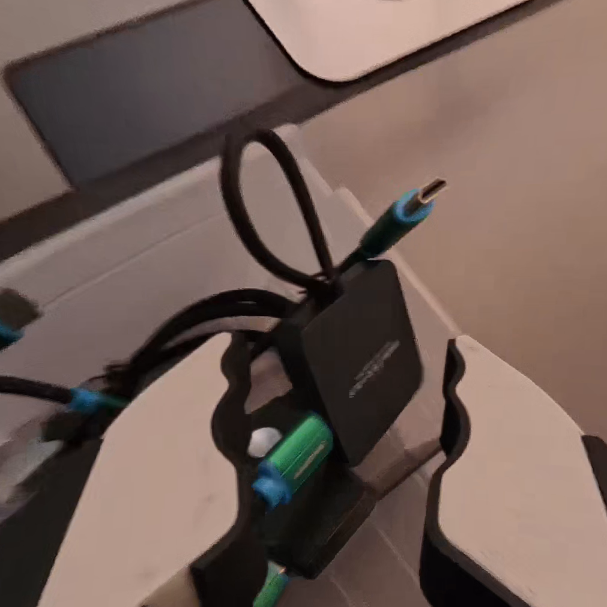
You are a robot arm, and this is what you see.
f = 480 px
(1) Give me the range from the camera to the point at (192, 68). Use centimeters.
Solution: 35.1 cm.
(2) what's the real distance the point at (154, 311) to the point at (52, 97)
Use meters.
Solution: 0.165 m.
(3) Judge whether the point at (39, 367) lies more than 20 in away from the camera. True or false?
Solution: False.
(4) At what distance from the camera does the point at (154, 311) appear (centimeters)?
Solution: 25.9 cm.
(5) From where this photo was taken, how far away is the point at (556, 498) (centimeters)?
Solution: 7.1 cm.
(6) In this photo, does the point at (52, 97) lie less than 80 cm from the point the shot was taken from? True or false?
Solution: True.
